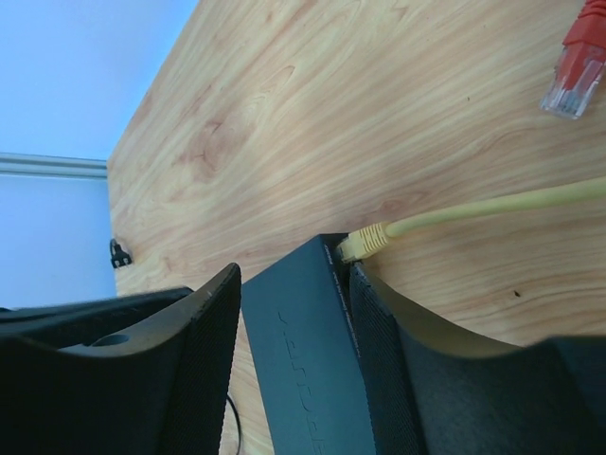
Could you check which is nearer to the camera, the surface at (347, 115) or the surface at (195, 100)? the surface at (347, 115)
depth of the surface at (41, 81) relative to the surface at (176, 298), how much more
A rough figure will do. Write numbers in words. twenty-nine centimetres
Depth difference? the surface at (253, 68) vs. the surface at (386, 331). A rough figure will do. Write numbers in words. twenty centimetres
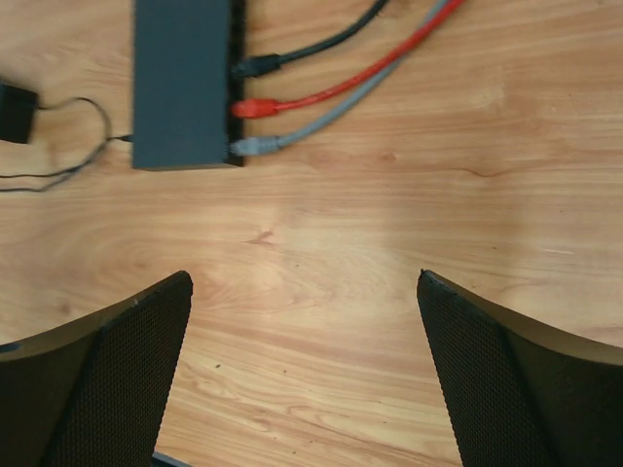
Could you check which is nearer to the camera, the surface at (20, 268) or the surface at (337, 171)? the surface at (337, 171)
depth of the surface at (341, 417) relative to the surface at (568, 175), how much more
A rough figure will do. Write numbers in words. six centimetres
